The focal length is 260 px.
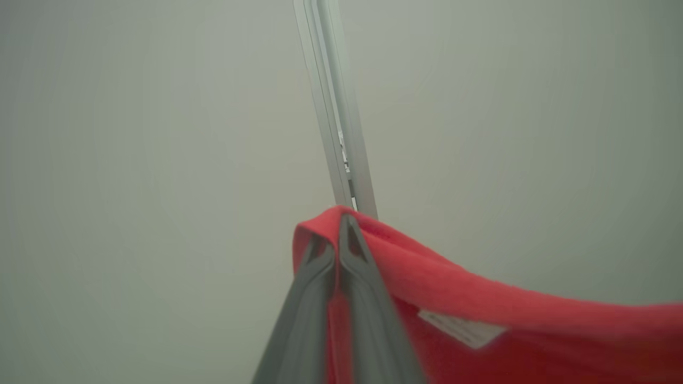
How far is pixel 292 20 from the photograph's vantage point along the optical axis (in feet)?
1.415

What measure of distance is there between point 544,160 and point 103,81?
849mm

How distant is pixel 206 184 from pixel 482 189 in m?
0.540

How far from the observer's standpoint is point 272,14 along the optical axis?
42.2cm

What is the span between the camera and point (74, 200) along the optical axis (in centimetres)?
39.4

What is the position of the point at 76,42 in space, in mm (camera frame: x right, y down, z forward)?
(-393, -239, 365)

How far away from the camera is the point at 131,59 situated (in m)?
0.387

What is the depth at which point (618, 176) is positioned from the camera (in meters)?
0.628

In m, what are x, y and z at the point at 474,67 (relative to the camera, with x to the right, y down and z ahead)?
(0.267, -0.273, 0.518)

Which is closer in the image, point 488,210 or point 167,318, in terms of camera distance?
point 167,318

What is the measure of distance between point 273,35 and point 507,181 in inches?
21.45

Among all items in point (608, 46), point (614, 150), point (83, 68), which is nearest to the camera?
point (83, 68)

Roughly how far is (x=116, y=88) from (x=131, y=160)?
11.2 cm

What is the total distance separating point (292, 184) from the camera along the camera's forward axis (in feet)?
1.526

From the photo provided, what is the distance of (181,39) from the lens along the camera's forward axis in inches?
15.68

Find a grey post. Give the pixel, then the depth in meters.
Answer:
[333,107], 0.470 meters

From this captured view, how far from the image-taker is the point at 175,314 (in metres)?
0.448
